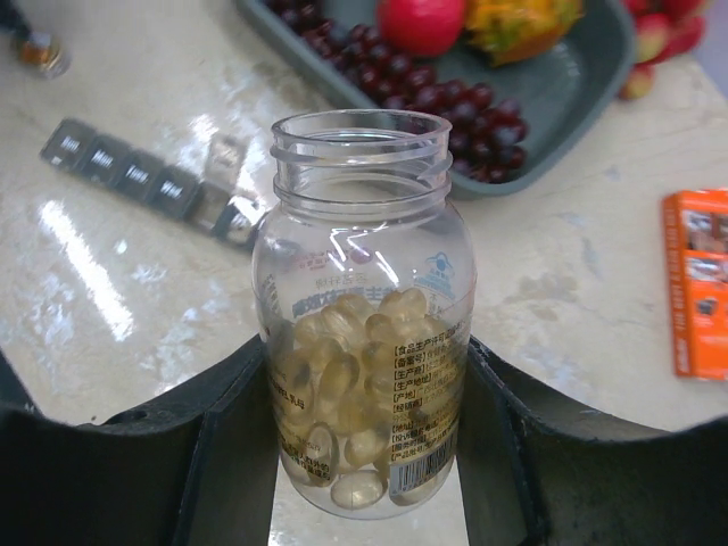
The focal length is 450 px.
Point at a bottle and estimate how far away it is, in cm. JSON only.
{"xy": [365, 264], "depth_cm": 8.7}
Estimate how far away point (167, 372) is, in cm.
33.9
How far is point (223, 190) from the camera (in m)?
0.357
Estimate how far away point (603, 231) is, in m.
0.425
